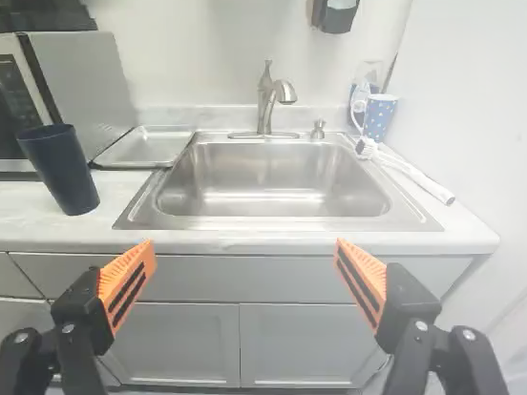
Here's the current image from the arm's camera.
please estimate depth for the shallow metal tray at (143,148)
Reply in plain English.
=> In camera coordinates, the shallow metal tray at (143,148) has a depth of 74.6cm.
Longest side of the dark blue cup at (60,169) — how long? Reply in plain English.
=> From one end to the other, the dark blue cup at (60,169) is roughly 18.1cm.
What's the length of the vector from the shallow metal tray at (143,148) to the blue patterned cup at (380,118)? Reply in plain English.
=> Measured in 3D, the distance from the shallow metal tray at (143,148) to the blue patterned cup at (380,118) is 76.8cm.
